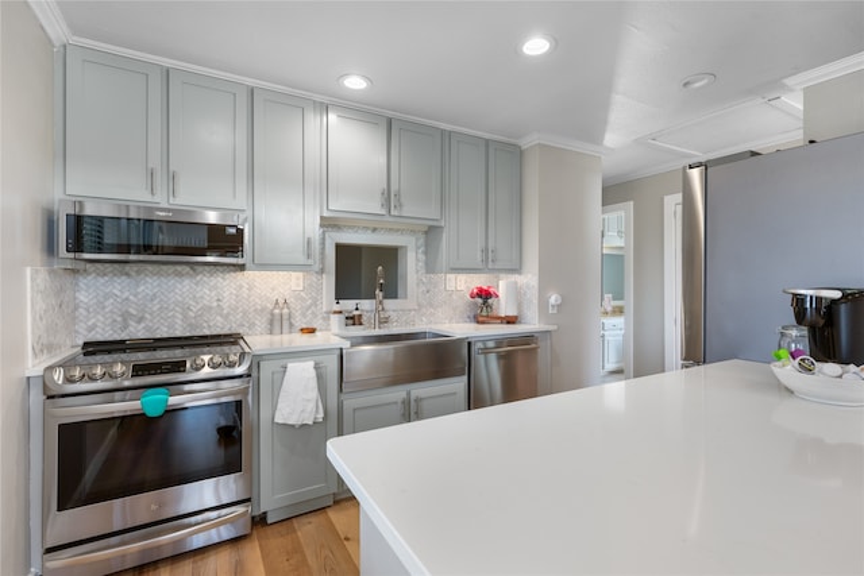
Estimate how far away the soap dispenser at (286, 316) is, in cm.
264.1
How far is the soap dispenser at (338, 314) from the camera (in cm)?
274.0
